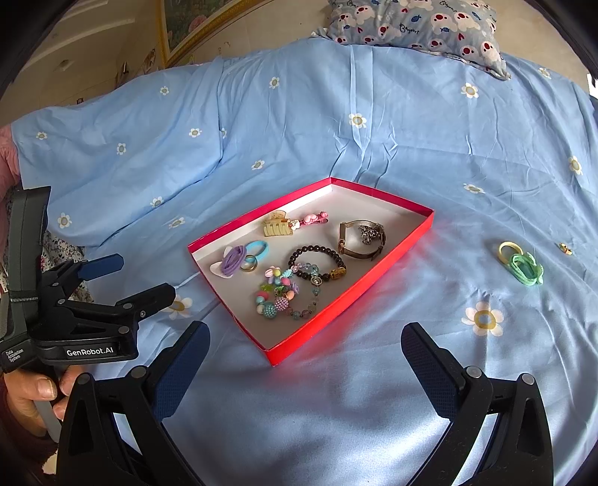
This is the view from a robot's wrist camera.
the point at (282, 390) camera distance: 14.7 cm
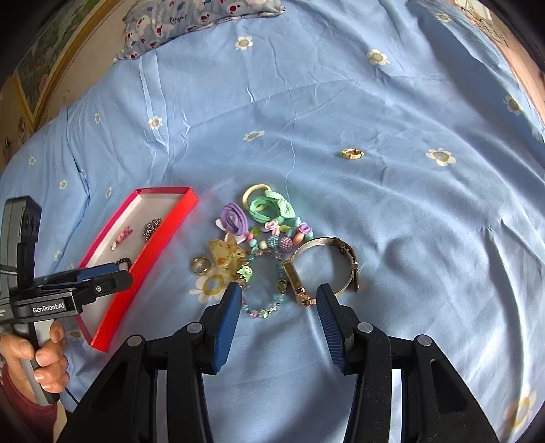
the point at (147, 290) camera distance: 21.9 cm
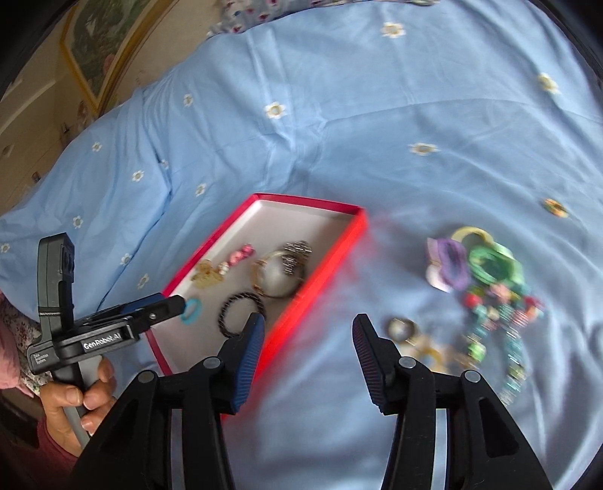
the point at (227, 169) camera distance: 55.9 cm
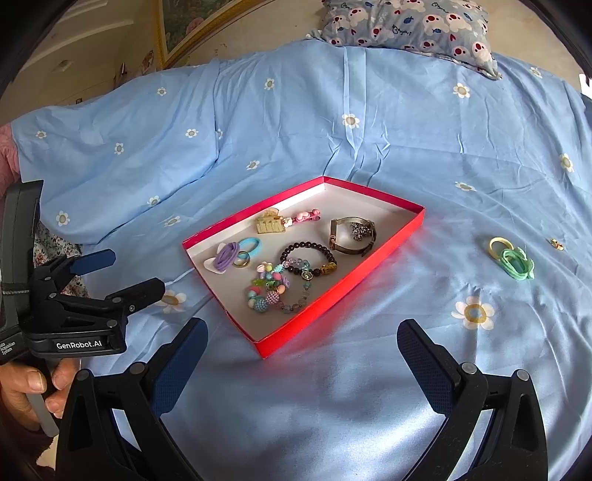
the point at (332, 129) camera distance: 53.1 cm
